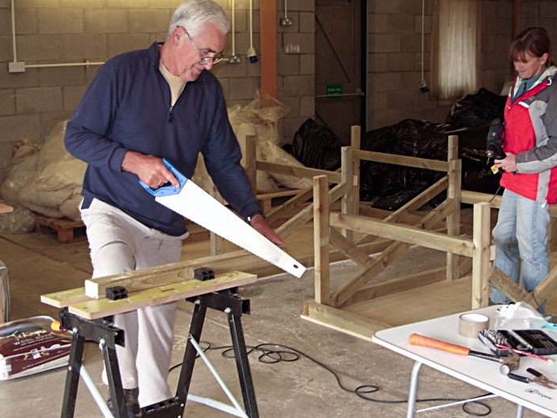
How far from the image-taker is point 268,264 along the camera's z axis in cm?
613

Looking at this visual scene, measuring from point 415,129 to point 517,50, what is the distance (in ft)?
15.4

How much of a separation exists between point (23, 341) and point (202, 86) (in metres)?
1.96

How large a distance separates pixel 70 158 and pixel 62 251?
3.26ft

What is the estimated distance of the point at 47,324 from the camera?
4.94 meters

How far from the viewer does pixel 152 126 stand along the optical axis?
3373 mm

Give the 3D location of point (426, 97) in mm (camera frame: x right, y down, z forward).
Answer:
(2151, -1618, 12435)

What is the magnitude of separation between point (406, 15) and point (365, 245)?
588cm

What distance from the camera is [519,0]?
13497 millimetres

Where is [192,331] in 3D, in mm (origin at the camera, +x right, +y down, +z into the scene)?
(-322, 461, 3243)

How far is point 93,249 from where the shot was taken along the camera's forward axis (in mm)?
3315

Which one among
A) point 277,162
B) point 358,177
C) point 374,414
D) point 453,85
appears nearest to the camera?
point 374,414

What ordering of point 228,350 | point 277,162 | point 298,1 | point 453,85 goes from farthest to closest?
point 453,85 > point 298,1 > point 277,162 > point 228,350

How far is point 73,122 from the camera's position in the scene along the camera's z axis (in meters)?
3.31

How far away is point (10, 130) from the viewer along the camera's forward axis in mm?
8509

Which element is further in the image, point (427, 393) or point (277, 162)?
point (277, 162)

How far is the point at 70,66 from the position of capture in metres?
8.83

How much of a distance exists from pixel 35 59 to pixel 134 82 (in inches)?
223

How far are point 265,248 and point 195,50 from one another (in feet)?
2.56

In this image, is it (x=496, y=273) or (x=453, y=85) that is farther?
(x=453, y=85)

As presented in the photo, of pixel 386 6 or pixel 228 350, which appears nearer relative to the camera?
pixel 228 350

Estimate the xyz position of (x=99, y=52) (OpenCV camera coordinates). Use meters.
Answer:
(-1.86, -1.63, 9.04)

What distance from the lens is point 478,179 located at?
866 centimetres
